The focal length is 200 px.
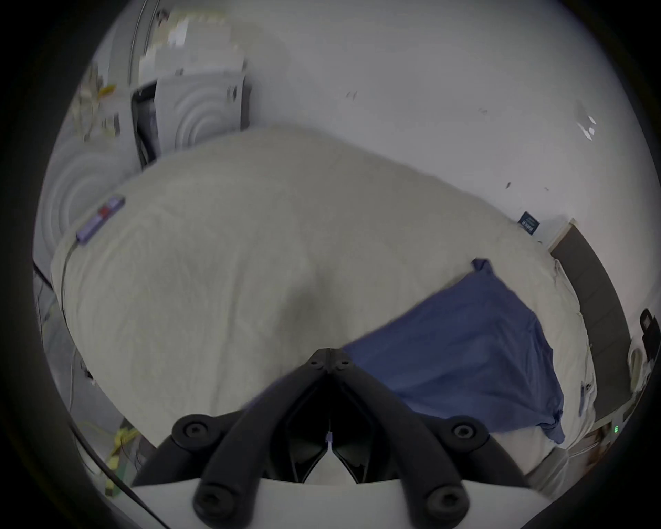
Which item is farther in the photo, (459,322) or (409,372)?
(459,322)

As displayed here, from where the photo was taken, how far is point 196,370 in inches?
6.56

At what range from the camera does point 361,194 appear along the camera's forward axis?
0.476 meters

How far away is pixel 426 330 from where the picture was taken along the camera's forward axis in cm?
26.0

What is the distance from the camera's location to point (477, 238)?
50.2cm

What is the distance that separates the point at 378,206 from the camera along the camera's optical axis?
0.456 metres

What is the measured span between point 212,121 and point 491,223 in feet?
4.538

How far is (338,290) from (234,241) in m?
0.185

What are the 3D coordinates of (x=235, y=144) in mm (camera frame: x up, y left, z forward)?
(430, 341, 557)

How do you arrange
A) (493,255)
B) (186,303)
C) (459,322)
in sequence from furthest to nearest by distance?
1. (493,255)
2. (459,322)
3. (186,303)

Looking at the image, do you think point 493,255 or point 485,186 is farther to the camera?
point 485,186

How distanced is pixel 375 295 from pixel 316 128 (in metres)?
1.042

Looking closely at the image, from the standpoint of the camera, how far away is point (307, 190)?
429 millimetres

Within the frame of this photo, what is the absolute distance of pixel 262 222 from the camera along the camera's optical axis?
33.4cm

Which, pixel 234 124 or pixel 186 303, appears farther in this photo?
pixel 234 124

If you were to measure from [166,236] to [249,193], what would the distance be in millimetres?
195

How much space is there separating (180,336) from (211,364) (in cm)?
5.6

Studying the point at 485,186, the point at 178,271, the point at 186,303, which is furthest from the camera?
the point at 485,186

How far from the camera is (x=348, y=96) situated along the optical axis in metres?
0.754

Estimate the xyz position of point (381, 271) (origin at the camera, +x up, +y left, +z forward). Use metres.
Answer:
(-0.011, -0.084, 0.320)

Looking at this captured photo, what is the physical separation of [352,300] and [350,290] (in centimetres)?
1.7

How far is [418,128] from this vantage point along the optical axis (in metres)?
0.764

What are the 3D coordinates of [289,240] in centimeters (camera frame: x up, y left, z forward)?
(4.1, 7.0, 31.9)
